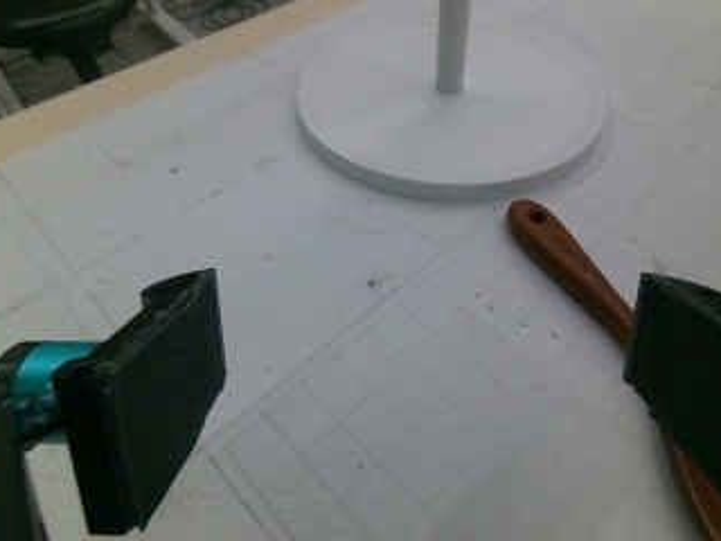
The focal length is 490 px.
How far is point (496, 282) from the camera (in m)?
0.243
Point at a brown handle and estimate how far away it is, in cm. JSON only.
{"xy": [544, 237], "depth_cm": 24.5}
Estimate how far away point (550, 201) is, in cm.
27.9
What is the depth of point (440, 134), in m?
0.303
